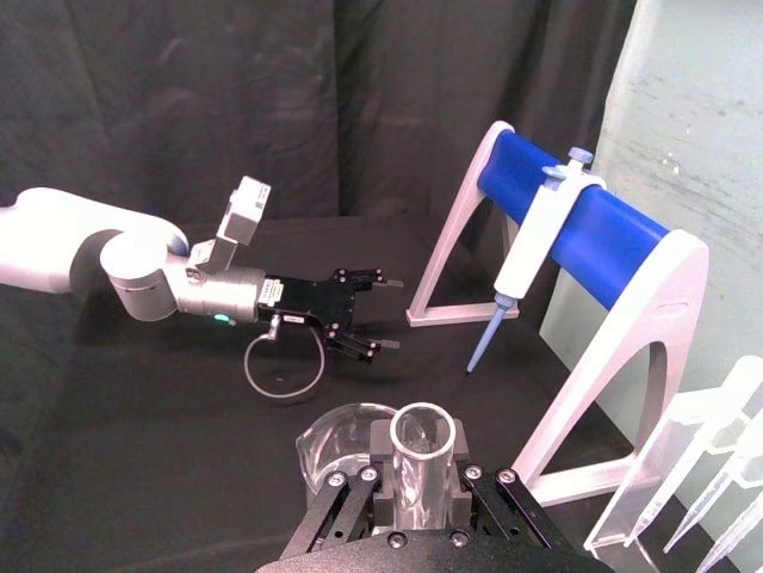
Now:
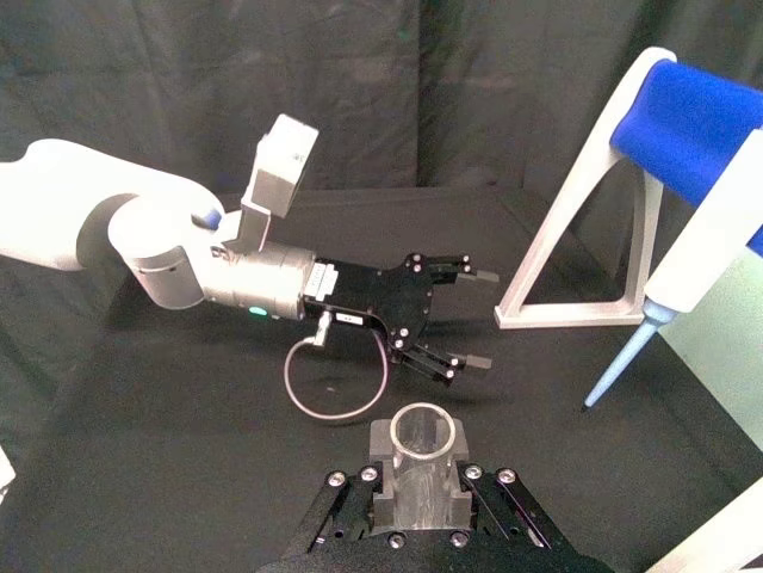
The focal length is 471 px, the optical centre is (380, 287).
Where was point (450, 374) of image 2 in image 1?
[370, 353]
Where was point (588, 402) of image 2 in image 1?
[469, 369]
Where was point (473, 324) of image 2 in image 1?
[390, 323]
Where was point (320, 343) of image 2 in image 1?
[273, 338]
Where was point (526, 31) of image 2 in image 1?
[422, 91]
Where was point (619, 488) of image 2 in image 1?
[497, 432]
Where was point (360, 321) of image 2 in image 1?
[302, 320]
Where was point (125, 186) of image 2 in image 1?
[104, 224]
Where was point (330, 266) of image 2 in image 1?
[277, 281]
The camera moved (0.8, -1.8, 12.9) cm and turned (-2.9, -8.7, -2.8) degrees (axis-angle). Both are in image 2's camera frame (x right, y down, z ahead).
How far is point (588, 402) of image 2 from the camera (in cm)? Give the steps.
In image 1: (469, 369)
Lens distortion: small
With the camera's turn undone = (469, 369) rotated by (2.9, 8.7, 2.8) degrees = (541, 354)
Shift in y = 354 - 402 = -48 px
Pixels from centre = 354 - 287 = 67 px
Depth = (focal length · move down - pixels from centre · move ahead) / shift = (471 · (-1.8) - 67 · 12.9) / (-48) = (-847.8 - 864.3) / (-48) = -1712.1 / (-48) = 35.7 cm
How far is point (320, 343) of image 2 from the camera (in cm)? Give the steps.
In image 1: (273, 338)
Lens distortion: small
With the camera's turn undone = (273, 338) rotated by (2.9, 8.7, 2.8) degrees = (345, 310)
Shift in y = 310 - 343 = -33 px
Pixels from centre = 310 - 287 = 23 px
Depth = (focal length · move down - pixels from centre · move ahead) / shift = (471 · (-1.8) - 23 · 12.9) / (-33) = (-847.8 - 296.7) / (-33) = -1144.5 / (-33) = 34.7 cm
